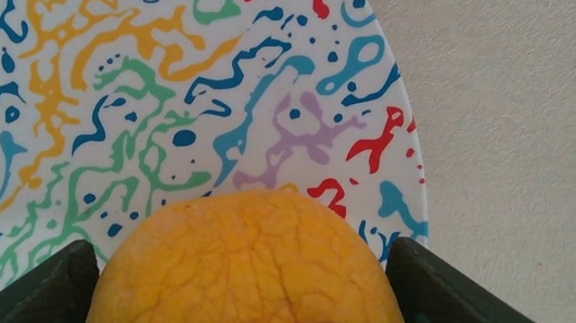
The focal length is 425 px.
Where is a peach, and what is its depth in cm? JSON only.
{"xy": [245, 289], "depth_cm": 7.0}
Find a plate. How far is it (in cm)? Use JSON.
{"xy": [56, 18], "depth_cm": 11.4}
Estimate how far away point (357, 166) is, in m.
0.12
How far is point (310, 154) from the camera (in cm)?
11.7
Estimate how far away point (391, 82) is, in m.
0.11
